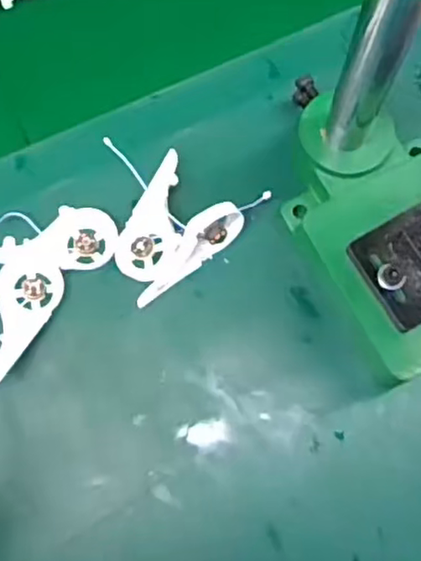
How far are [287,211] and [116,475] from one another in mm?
219

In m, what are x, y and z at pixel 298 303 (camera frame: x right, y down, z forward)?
(0.064, 0.017, 0.467)

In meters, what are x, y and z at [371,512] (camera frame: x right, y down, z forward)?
(0.104, 0.151, 0.430)

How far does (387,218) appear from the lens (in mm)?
432

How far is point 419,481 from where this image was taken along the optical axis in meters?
0.438

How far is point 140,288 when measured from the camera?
1.507 feet

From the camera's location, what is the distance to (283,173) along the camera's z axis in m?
0.476

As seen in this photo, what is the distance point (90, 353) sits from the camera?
454mm

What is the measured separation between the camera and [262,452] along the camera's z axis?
1.441ft

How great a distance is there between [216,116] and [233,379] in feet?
0.664

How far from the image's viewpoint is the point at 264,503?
0.434 meters

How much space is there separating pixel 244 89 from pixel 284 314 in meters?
0.180

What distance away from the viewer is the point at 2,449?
44.1 centimetres

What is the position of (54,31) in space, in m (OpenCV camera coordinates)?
(-0.131, -0.209, 0.528)

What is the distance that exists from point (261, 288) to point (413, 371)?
119 mm

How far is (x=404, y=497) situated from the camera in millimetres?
435

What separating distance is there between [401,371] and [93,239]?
23.2 cm

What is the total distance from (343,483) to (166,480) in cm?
11.7
